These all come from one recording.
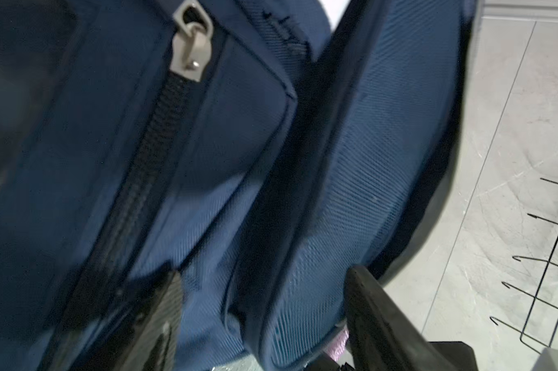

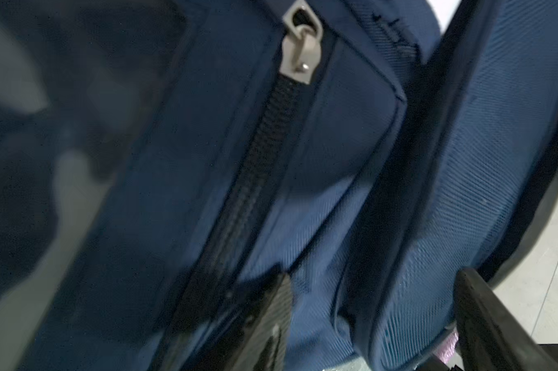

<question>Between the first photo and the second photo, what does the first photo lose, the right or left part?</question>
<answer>left</answer>
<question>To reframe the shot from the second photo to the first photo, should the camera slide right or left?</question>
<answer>right</answer>
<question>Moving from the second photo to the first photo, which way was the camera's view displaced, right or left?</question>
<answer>right</answer>
